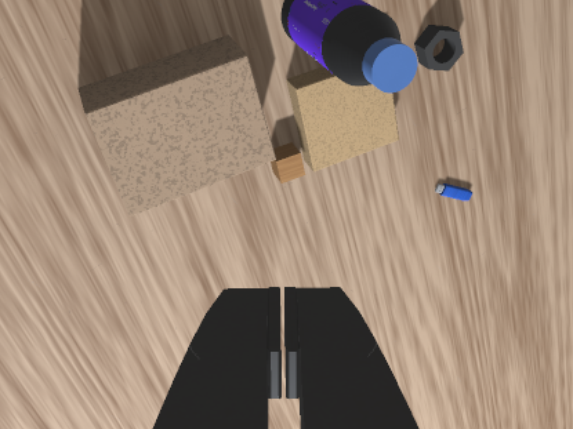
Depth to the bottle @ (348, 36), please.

16.7 in

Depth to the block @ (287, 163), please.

21.6 in

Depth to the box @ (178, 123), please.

18.6 in

